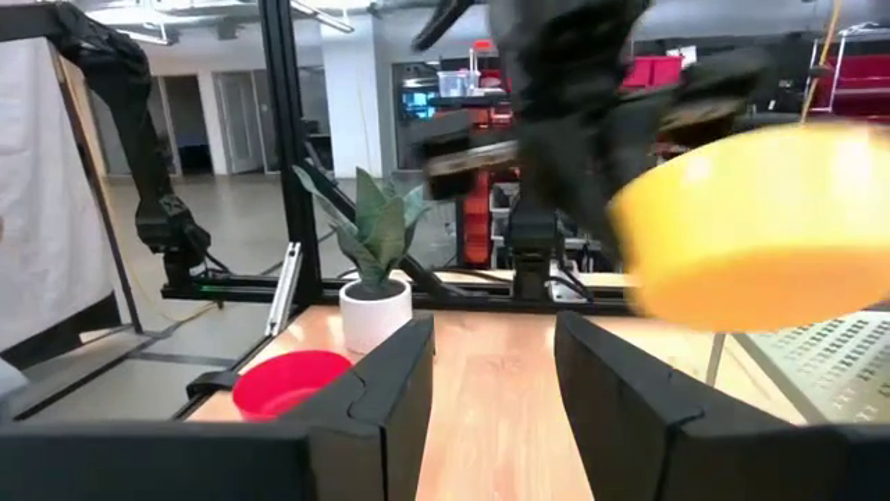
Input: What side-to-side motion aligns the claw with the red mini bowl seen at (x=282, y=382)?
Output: left 0.191 m
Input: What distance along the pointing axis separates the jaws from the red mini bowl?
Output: 0.315 m
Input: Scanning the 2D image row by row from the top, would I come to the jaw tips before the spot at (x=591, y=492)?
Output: yes
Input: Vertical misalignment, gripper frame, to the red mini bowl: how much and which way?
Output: down 0.249 m
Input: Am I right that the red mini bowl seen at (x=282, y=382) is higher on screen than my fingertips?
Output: no
